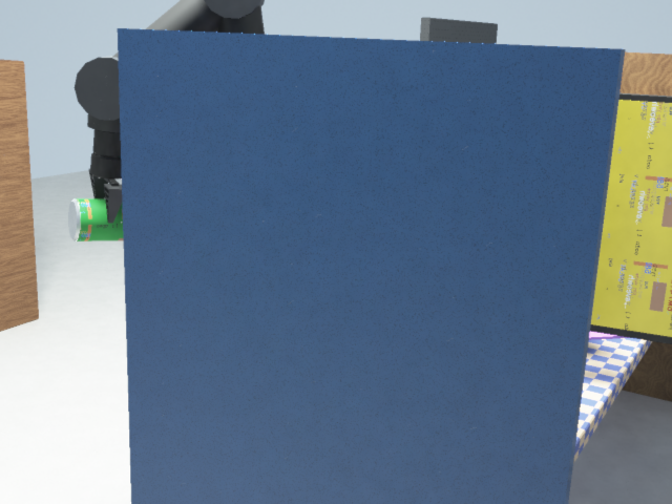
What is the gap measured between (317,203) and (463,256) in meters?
0.221

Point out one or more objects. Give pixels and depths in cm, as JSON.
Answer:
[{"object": "can", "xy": [93, 222], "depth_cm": 140.2}]

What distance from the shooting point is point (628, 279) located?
120.6cm

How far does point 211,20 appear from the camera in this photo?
4.372 feet

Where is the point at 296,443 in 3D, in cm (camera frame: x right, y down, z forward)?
(-5.9, 28.8, 123.1)

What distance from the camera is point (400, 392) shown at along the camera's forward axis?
1117 mm

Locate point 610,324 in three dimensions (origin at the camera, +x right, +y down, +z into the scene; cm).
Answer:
(41.3, 11.0, 123.1)

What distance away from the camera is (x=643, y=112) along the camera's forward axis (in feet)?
3.766

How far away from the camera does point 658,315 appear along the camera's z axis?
1.202 metres

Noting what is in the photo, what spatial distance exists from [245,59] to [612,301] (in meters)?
0.645

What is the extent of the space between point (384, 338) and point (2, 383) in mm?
1950

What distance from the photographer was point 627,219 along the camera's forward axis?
118.8 cm

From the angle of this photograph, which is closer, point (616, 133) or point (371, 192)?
point (371, 192)

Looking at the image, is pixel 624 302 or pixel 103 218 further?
pixel 103 218

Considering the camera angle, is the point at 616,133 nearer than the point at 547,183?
No

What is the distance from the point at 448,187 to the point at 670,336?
1.460 feet

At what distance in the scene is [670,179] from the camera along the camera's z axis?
115.4 cm

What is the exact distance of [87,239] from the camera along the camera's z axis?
1.420 metres
